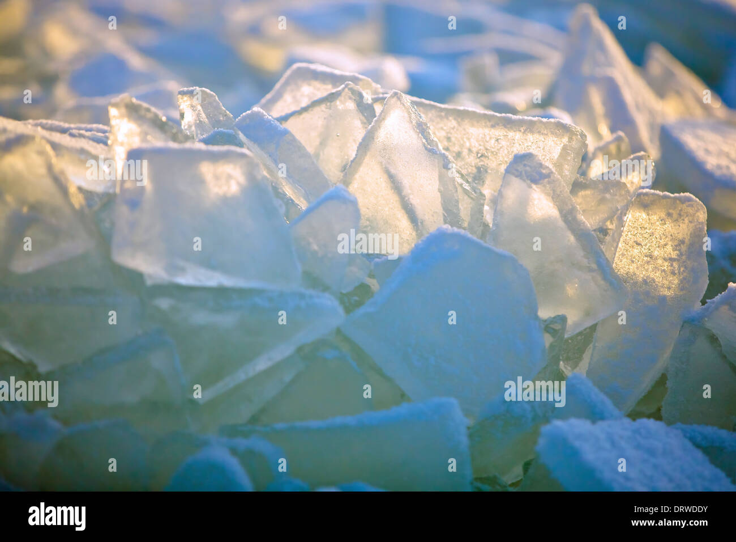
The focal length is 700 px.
Operator: closer one? the translucent ice chunk near (377, 448) / the spot at (533, 250)
Robot: the translucent ice chunk near (377, 448)
Operator: How far apart are the translucent ice chunk near (377, 448) and the spot at (395, 331) in real space, point to point in inches?
Robot: approx. 6.0 in
Operator: Please verify whether the lens is less than 80 in from the spot at (583, 339). True or false?
Robot: true
Operator: distance from camera to the spot at (315, 356) in inches?
Robot: approx. 35.9 in
Operator: Find the real distance, not the image one, between the spot at (533, 250) and the spot at (315, 356). I need it in inches.
Robot: approx. 13.4 in
